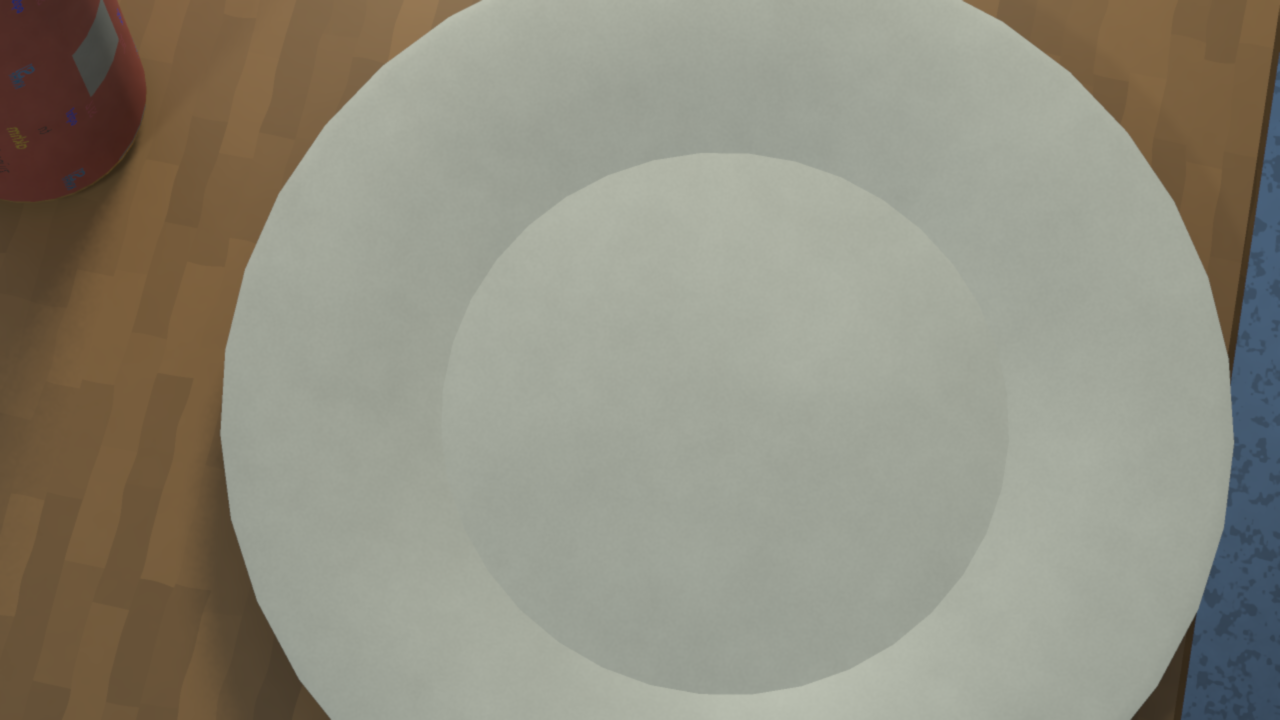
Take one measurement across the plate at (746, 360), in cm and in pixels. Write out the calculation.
Actual size: about 22.5 cm
Opposite edges: (225, 360), (1228, 360)
Size in the image = 1228 - 225 = 1003 px
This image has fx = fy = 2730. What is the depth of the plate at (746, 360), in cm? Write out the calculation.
Depth = focal length * actual size / size in the image = 2730 * 22.5 / 1003 = 61.2 cm
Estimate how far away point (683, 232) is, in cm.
63.7
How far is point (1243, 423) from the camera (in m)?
1.535
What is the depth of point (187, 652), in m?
0.608
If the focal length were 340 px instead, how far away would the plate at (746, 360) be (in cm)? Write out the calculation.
Depth = focal length * actual size / size in the image = 340 * 22.5 / 1003 = 7.6 cm
